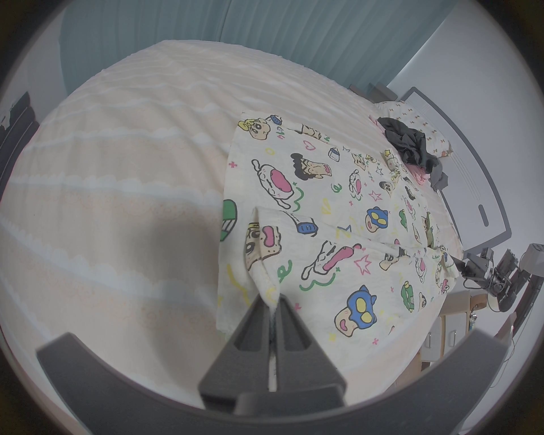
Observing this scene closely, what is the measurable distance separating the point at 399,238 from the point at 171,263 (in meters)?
0.31

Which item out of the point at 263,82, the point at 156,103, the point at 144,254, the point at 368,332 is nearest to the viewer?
the point at 144,254

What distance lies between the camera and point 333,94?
49.7 cm

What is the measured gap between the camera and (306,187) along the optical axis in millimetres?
161

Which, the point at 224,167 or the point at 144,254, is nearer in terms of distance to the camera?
the point at 144,254

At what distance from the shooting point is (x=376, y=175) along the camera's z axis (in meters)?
0.25

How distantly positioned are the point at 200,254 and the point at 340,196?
0.17m

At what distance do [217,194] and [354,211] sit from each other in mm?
166

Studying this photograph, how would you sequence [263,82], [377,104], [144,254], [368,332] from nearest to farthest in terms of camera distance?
1. [144,254]
2. [368,332]
3. [263,82]
4. [377,104]

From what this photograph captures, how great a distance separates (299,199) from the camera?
0.489 ft

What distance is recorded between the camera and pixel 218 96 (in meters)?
0.19

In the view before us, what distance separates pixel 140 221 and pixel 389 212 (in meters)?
0.33

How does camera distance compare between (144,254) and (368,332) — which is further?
(368,332)

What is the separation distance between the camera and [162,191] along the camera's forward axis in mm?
107

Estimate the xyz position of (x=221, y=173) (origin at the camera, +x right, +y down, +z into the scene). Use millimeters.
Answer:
(-47, -42, 132)

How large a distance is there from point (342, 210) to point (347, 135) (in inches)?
9.84

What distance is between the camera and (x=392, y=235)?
0.19 m

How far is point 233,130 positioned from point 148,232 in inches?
5.73

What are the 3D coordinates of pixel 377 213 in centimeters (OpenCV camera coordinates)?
(16.3, -0.7, 19.7)

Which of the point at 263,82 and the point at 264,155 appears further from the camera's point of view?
the point at 263,82

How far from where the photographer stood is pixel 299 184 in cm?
15.9

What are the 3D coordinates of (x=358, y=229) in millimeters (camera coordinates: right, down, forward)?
(107, 15, 164)

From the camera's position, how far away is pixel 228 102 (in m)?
0.19
